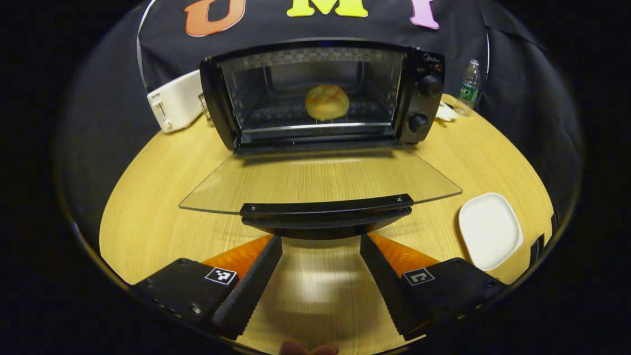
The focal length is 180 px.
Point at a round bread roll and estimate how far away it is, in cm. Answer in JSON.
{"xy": [327, 102], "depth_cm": 24.3}
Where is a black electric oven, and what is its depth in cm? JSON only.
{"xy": [415, 96], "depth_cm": 20.0}
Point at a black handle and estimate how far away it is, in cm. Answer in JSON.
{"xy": [326, 213], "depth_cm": 10.9}
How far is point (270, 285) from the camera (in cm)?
12.4
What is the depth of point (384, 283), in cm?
8.1
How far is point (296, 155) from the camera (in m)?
0.27
